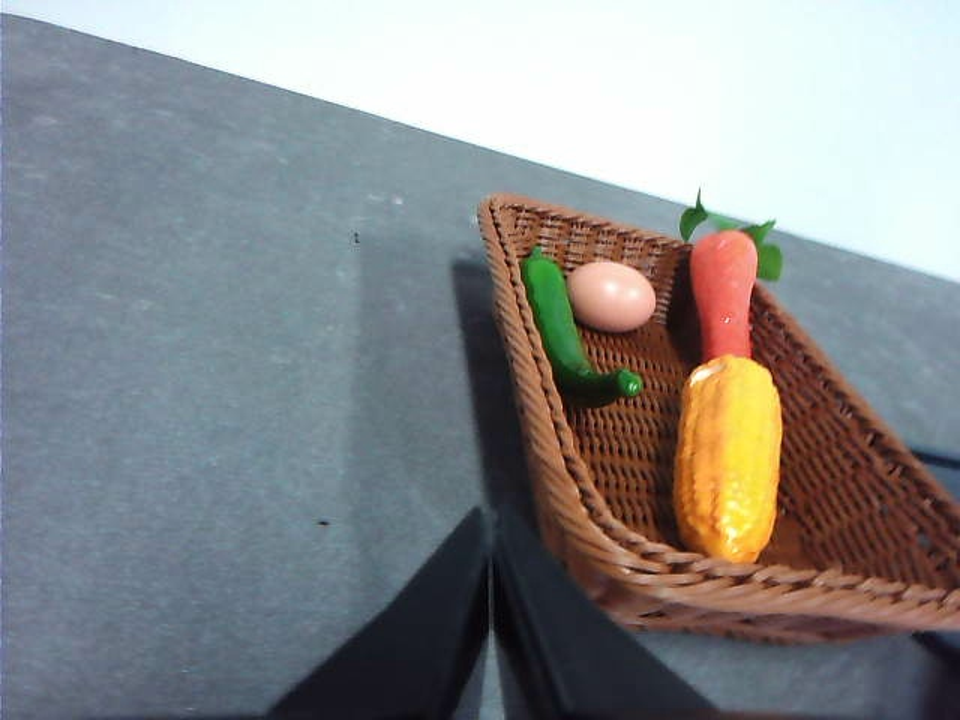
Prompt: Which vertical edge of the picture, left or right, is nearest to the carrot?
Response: right

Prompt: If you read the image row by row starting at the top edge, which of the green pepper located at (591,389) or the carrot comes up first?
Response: the carrot

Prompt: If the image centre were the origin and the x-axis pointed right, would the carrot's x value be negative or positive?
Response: positive

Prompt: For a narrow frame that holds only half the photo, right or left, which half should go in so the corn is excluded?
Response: left

